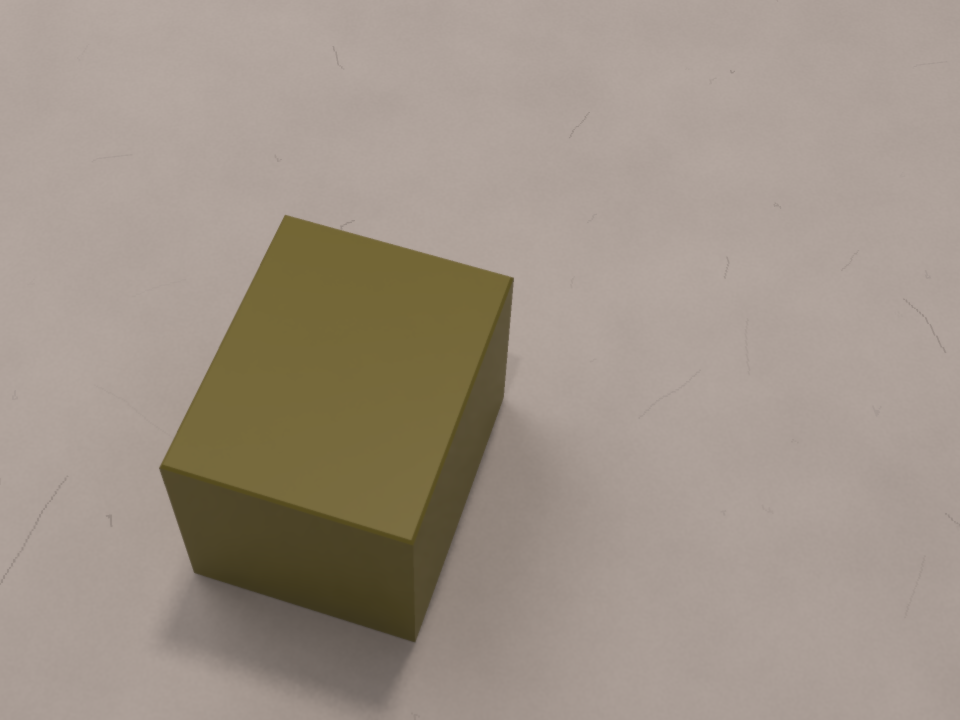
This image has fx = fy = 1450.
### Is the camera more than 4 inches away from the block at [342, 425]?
yes

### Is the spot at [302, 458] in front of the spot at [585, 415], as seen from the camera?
yes

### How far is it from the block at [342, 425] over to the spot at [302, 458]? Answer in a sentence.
From the block at [342, 425] to the spot at [302, 458] it is 0.4 inches.

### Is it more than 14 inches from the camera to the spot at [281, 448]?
no

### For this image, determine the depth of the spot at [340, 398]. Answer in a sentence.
The spot at [340, 398] appears at a camera distance of 10.0 inches.

